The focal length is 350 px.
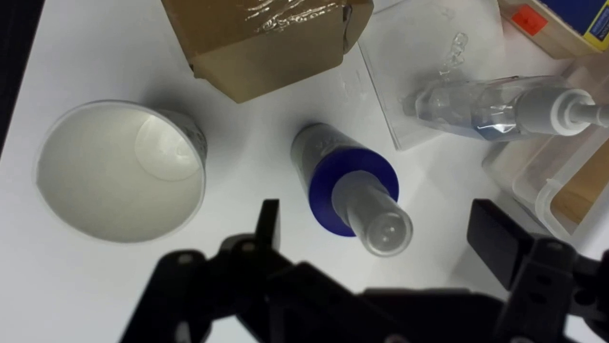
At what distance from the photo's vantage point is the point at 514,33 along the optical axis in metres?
0.324

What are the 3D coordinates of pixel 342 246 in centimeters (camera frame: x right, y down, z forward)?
(3.9, 7.7, 35.8)

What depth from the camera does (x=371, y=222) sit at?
0.478 feet

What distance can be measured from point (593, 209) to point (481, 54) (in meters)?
0.163

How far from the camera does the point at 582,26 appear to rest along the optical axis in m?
0.282

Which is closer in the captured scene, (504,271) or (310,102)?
(504,271)

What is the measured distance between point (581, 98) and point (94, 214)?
288 millimetres

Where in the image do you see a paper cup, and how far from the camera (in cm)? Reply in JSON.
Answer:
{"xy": [118, 190], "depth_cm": 24.6}

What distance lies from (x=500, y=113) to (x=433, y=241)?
183 millimetres

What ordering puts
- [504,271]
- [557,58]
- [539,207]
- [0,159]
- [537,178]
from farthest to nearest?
[557,58], [0,159], [537,178], [539,207], [504,271]

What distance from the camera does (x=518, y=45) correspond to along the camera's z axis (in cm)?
32.7

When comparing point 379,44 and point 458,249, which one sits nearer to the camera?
point 379,44

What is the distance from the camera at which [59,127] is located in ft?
0.605

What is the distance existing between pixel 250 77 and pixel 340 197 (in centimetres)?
13.0

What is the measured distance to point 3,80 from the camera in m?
0.284

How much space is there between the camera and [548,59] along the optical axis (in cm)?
33.3

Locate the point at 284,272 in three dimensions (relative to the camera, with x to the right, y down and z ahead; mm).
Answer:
(-5, 27, 95)

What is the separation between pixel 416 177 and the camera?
35.0 centimetres

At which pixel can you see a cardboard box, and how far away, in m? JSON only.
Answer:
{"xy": [271, 51], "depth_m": 0.253}
